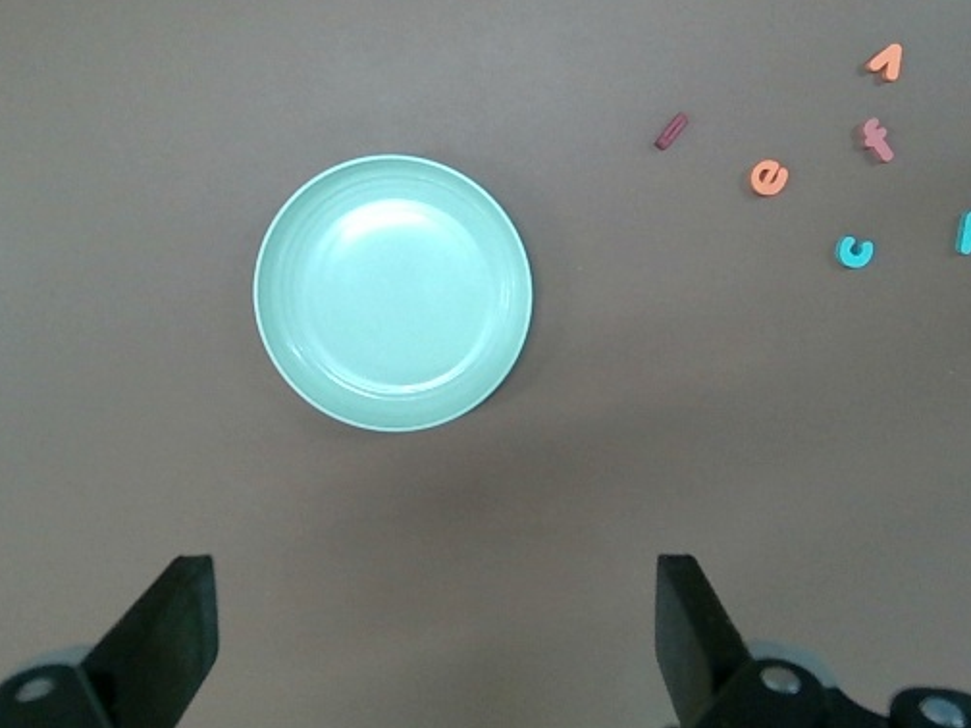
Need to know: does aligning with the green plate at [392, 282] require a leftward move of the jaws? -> yes
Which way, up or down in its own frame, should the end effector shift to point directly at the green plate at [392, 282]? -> up
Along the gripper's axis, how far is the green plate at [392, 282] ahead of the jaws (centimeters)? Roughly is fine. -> 39
